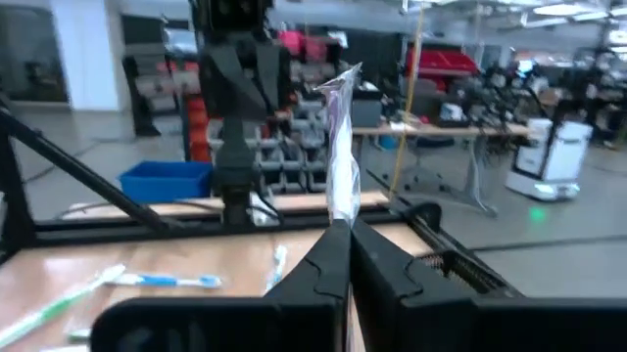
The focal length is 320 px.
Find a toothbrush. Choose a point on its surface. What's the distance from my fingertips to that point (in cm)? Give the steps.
Where the fingertips would meet: pixel (345, 231), depth ≈ 10.9 cm
Toothbrush: pixel (208, 282), depth ≈ 46.5 cm
Ahead = object depth - fingertip depth = 46.5 - 10.9 = 35.6 cm
Right of the fingertips ≈ -16.8 cm
Down from the fingertips ≈ 13.6 cm
Total distance = sqrt(ahead^2 + right^2 + down^2) = sqrt(35.6^2 + (-16.8)^2 + 13.6^2) = 41.6 cm
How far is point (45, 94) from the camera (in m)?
4.681
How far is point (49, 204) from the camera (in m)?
2.428
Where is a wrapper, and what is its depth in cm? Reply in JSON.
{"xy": [343, 186], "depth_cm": 11.4}
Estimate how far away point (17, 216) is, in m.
0.514
